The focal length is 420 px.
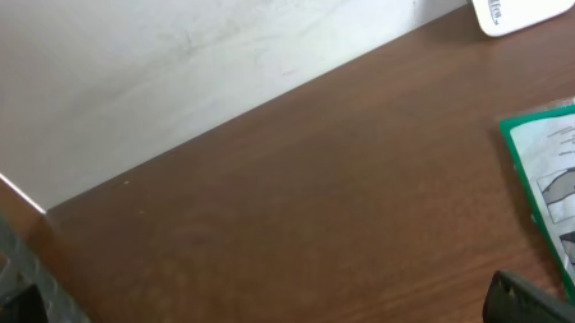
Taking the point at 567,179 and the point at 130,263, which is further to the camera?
the point at 130,263

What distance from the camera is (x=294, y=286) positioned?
0.323m

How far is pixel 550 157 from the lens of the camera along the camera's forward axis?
28.7 cm

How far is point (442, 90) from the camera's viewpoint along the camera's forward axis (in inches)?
17.21

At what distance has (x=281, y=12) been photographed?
56.2cm

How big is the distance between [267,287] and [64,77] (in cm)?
46.9

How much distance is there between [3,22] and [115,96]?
18.1cm

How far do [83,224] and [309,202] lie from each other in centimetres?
39.6

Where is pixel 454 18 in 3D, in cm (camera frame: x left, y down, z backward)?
(-21.5, -18.6, -55.3)

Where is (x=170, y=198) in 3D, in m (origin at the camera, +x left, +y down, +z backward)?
(0.154, 0.049, -0.536)

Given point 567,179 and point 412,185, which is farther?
point 412,185

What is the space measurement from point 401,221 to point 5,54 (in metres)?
0.593

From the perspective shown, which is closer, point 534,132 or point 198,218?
point 534,132

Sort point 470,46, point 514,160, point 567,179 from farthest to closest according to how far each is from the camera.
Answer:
point 470,46 → point 514,160 → point 567,179

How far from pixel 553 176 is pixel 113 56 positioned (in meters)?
0.545

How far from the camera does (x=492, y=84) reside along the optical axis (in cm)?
40.6

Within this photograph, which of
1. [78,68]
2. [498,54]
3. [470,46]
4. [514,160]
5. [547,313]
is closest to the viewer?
[547,313]

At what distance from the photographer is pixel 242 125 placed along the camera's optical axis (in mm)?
606

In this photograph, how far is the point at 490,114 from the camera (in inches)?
14.72

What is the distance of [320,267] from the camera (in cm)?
32.6

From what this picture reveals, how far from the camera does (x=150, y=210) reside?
1.764 ft

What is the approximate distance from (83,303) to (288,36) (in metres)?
0.424

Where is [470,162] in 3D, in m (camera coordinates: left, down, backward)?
(-0.144, 0.001, -0.340)
